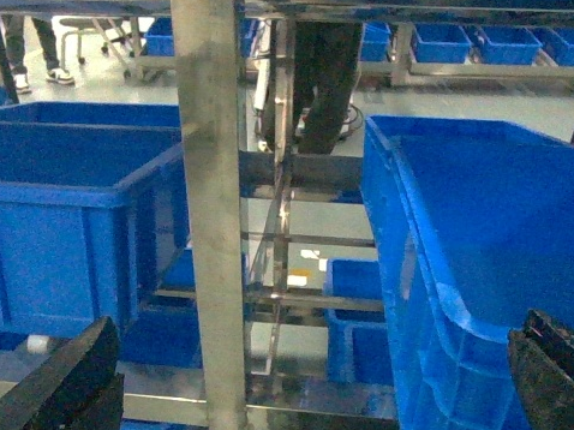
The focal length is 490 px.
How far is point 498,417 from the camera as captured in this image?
0.296 m

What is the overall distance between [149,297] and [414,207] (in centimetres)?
31.7

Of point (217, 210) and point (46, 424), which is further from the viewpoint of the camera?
point (217, 210)

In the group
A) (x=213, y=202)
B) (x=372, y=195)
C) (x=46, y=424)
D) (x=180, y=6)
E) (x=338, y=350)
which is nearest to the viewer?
(x=46, y=424)

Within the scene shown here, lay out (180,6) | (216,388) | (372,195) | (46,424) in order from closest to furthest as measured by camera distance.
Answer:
(46,424) < (180,6) < (216,388) < (372,195)

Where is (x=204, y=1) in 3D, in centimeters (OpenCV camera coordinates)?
(-4.6, -11.9, 26.9)

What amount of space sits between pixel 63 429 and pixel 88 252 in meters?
0.418

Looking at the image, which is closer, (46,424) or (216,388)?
(46,424)

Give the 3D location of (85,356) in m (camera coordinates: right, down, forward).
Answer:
(-0.034, 0.024, 0.083)

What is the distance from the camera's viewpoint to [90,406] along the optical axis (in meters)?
0.086

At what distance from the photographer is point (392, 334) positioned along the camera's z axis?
462mm

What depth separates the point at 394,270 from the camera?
495mm

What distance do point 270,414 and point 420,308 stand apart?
0.593 ft

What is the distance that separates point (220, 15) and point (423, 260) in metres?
0.223

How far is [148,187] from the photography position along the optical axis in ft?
1.687

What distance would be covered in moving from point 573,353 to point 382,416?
391 millimetres

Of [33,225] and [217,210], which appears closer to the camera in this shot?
[217,210]

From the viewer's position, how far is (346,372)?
2.873 ft

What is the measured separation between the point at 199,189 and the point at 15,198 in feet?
0.723

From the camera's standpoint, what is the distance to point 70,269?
47.6 cm

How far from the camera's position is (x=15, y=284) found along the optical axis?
0.491 m

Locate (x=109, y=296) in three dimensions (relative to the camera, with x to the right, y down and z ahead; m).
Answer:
(-0.179, 0.082, 0.488)

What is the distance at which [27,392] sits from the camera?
0.075 meters
